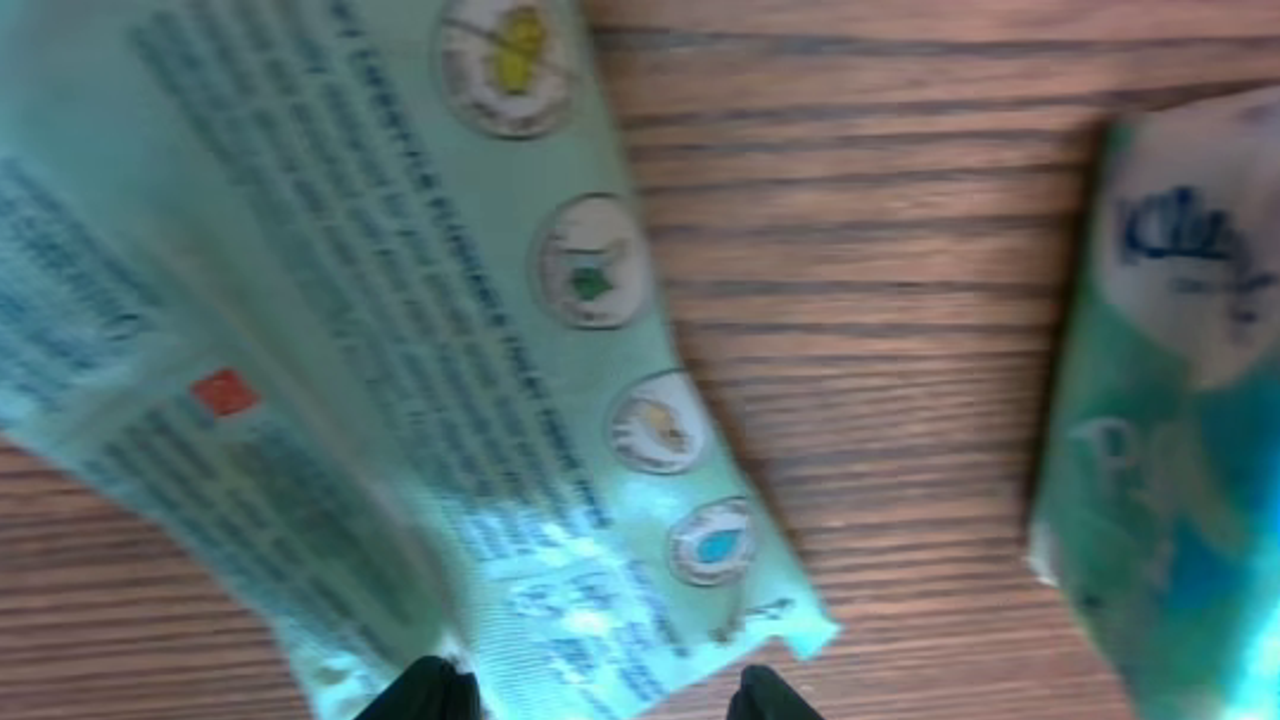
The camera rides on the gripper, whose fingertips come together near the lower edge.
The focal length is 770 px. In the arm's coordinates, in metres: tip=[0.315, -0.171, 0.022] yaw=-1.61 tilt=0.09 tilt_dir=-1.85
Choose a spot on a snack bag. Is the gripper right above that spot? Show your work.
Snack bag: pixel (1193, 535)
Where the gripper would land: (583, 657)
Gap right in the picture ≈ 0.068 m
Gap up in the picture ≈ 0.025 m
Picture right, in the arm's axes = (cos(yaw), sin(yaw)) = (cos(-1.61), sin(-1.61)) = (-0.039, -0.999)
Picture up, in the arm's axes = (-sin(yaw), cos(yaw)) = (0.999, -0.039)
Move = gap right × picture right + gap up × picture up = 0.068 × (-0.039, -0.999) + 0.025 × (0.999, -0.039) = (0.022, -0.069) m
Goal = tip + move = (0.315, -0.171) + (0.022, -0.069) = (0.337, -0.240) m
Distance to move = √(0.022² + (-0.069)²) = 0.072 m
Lined up (within 0.02 m)? 0.072 ≥ 0.02, so no
